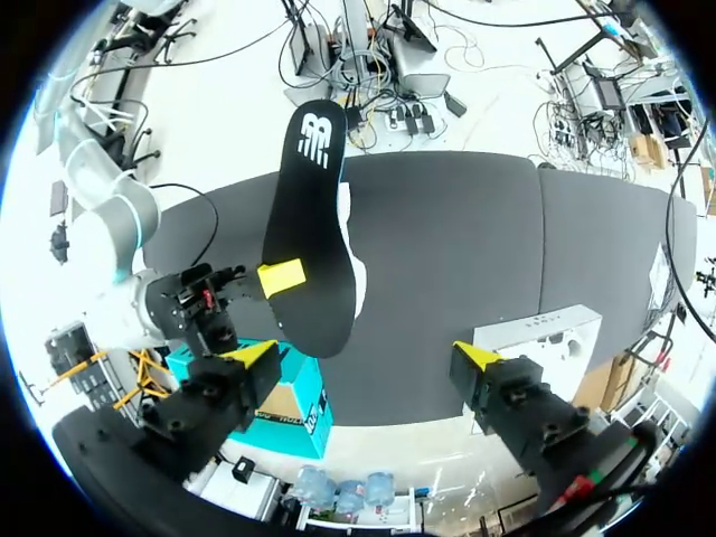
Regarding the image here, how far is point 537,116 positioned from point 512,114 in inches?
8.50

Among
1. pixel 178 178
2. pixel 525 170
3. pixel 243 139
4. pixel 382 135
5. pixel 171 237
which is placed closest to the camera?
pixel 525 170

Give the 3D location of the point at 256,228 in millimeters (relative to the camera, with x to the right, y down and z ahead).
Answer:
(-244, -79, 501)

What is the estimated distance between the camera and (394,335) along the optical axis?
20.30 inches

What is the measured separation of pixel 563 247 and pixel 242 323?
860mm

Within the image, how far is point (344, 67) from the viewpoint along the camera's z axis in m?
0.835

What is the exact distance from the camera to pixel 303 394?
1.385 ft

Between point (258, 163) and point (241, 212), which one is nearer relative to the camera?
point (241, 212)

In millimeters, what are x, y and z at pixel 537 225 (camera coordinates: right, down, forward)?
(411, -89, 440)

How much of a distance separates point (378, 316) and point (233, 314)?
38.2 cm

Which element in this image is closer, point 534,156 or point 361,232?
point 361,232

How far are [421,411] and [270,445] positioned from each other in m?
0.438

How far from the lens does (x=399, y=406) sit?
1.818 feet

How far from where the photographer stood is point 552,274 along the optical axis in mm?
455

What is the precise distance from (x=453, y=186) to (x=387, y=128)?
761mm

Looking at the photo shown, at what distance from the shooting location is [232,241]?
0.513m

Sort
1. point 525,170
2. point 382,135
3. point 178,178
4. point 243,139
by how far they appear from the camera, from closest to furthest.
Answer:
point 525,170 < point 382,135 < point 243,139 < point 178,178

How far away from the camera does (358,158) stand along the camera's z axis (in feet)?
1.494

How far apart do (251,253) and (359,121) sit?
881 mm

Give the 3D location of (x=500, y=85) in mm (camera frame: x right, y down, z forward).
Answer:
(874, -1129, 980)

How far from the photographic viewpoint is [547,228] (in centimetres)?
43.8

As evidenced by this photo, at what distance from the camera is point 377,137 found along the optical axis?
3.389ft

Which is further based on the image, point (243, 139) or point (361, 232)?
point (243, 139)
